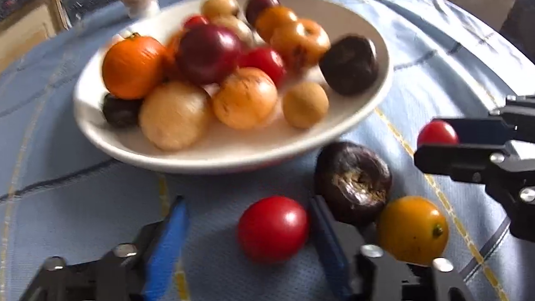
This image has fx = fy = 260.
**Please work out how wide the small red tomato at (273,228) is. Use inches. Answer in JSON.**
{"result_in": 1.2}

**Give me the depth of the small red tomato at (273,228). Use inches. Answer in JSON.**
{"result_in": 3.8}

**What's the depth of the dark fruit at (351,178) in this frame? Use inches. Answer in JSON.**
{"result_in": 4.6}

